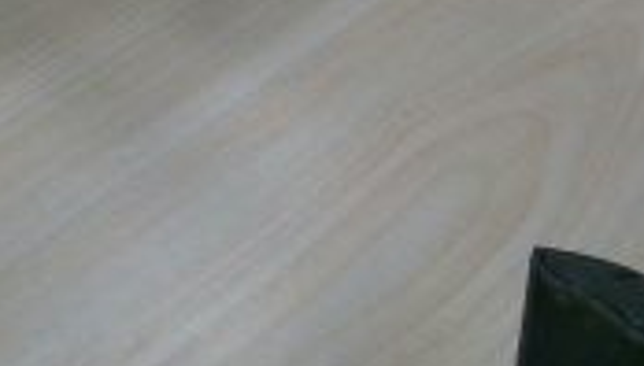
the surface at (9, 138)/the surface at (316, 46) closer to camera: The surface at (9, 138)
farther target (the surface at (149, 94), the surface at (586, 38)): The surface at (586, 38)
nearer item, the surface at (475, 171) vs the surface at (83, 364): The surface at (83, 364)
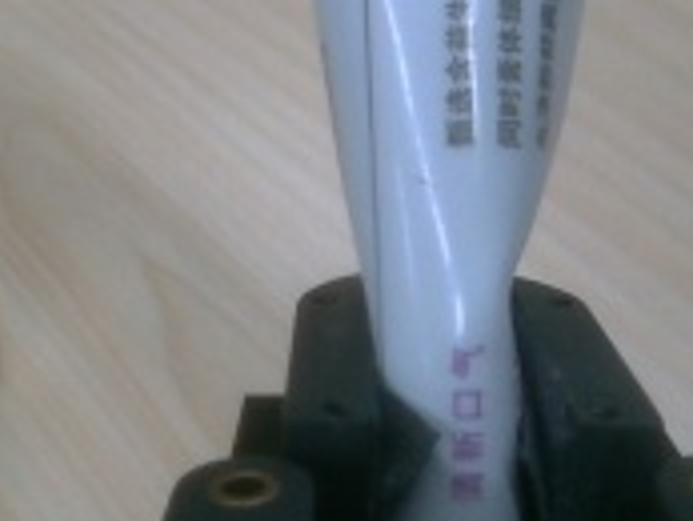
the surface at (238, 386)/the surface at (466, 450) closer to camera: The surface at (466, 450)
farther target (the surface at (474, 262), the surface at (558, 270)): The surface at (558, 270)
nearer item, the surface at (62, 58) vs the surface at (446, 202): The surface at (446, 202)
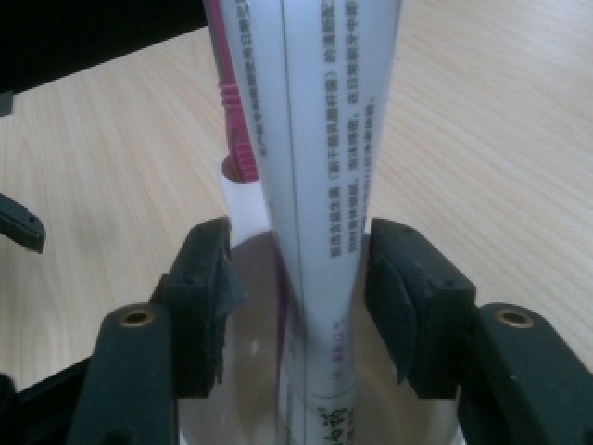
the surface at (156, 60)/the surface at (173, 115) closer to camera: The surface at (173, 115)
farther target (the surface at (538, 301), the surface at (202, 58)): The surface at (202, 58)
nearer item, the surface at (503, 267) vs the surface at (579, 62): The surface at (503, 267)
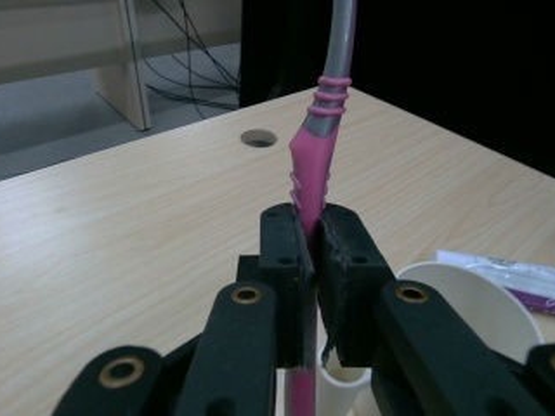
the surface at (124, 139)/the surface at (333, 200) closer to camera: The surface at (333, 200)
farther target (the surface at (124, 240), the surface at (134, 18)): The surface at (134, 18)
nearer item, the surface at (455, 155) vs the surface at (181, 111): The surface at (455, 155)
